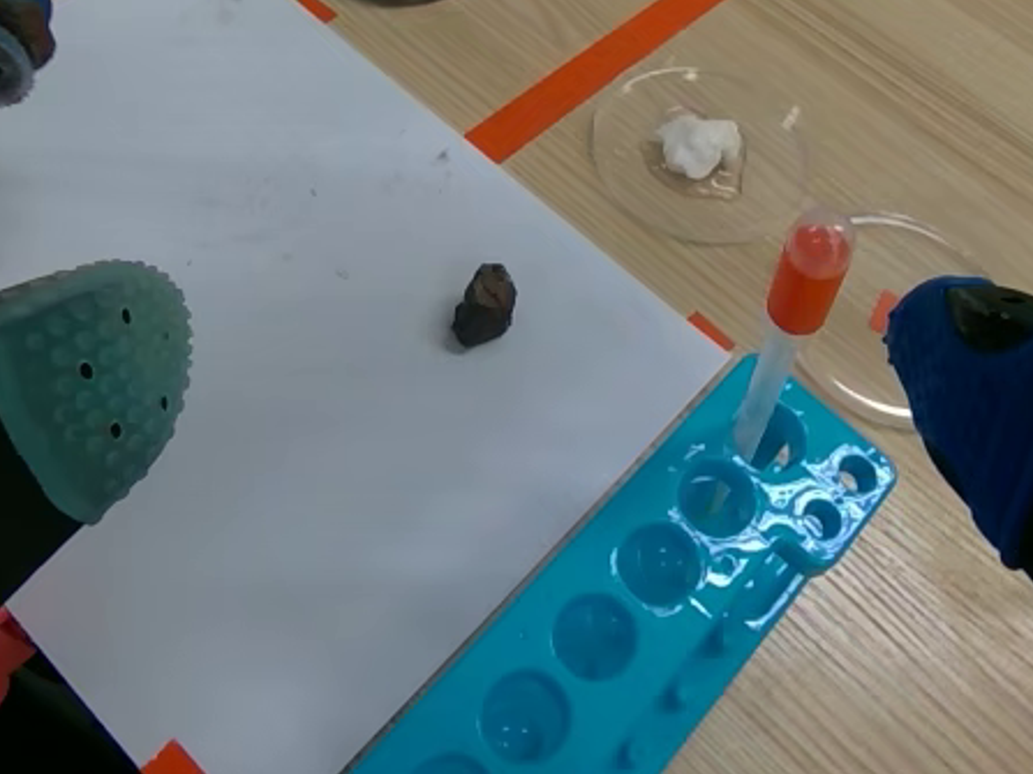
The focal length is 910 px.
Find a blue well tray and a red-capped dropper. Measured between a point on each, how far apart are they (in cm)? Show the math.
Blue well tray: at (567, 703), depth: about 24.8 cm
Red-capped dropper: at (793, 324), depth: about 21.6 cm
Difference in the image plane: about 12.0 cm
Depth difference = 24.8 - 21.6 = 3.2 cm
Straight-line distance = sqrt(difference in the image plane^2 + depth difference^2) = sqrt(12.0^2 + 3.2^2) = 12.4 cm
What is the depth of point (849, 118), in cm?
39.7
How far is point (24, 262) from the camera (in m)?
0.307
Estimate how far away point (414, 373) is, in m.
0.308
